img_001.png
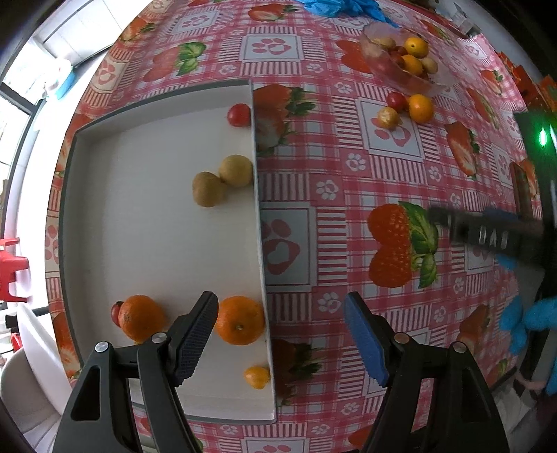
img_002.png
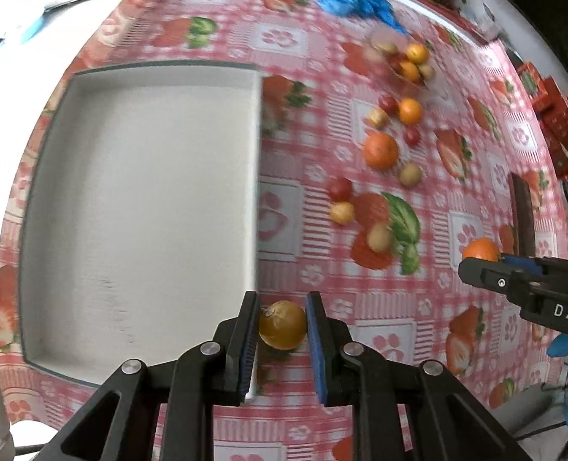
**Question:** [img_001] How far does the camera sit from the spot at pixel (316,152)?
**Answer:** I'd estimate 7 inches.

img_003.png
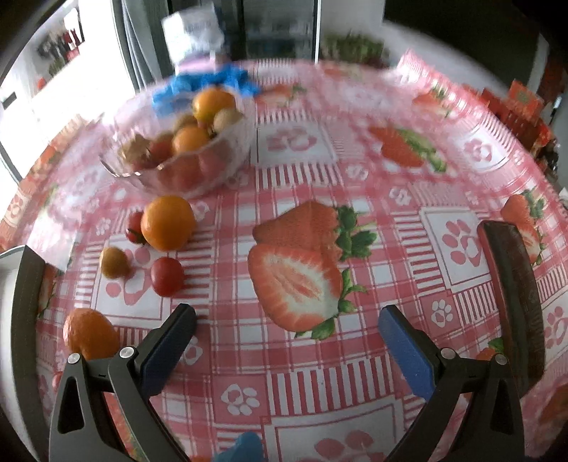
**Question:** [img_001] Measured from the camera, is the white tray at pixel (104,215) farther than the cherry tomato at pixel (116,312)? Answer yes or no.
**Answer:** Yes.

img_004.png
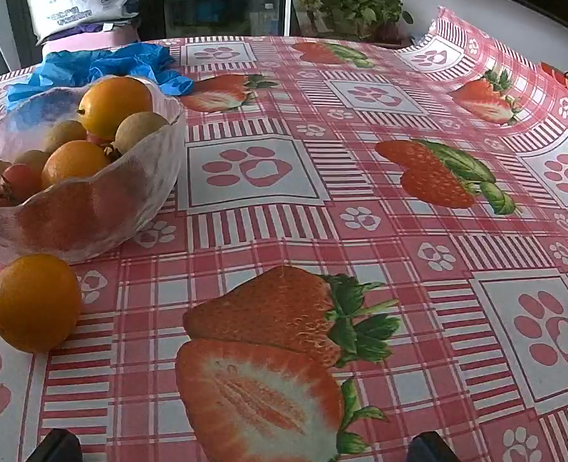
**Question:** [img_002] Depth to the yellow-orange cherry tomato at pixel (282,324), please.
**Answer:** That's 5 inches.

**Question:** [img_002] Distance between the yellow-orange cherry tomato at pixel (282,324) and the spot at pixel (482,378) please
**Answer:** ~13 inches

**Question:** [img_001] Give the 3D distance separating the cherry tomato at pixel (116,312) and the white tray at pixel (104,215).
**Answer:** Just about 4 inches.

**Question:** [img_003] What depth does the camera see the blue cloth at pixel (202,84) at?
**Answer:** Looks like 12 inches.

